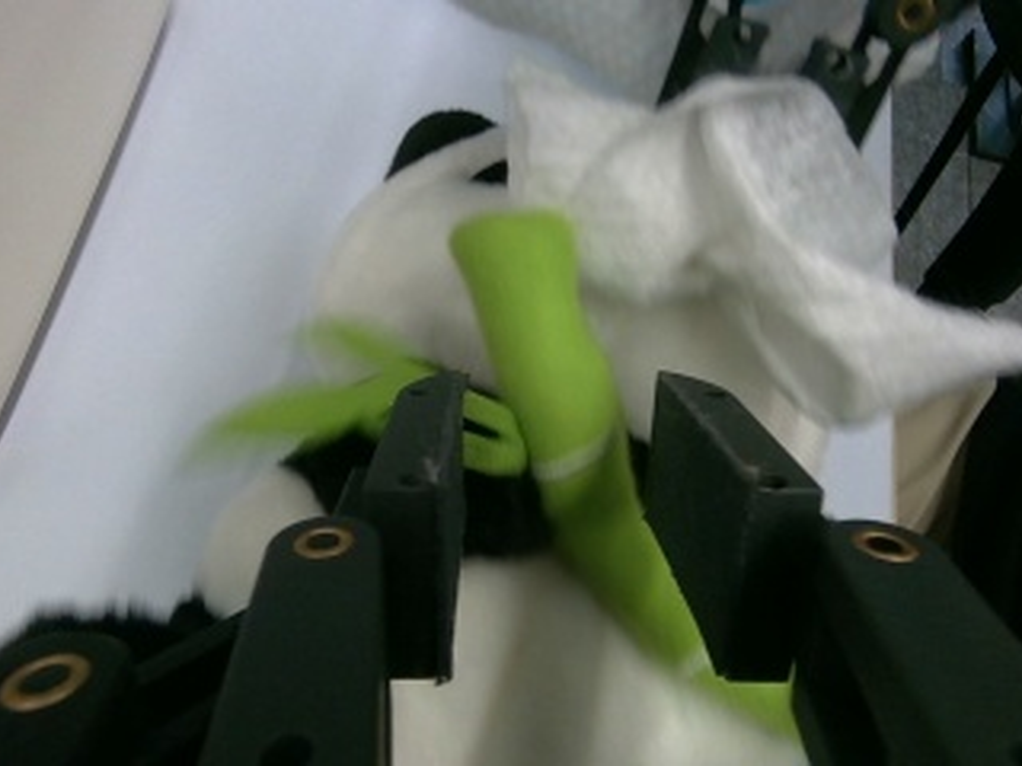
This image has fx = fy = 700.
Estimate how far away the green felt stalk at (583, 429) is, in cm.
9.5
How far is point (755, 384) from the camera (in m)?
0.111
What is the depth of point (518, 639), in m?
0.114
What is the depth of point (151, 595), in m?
0.212
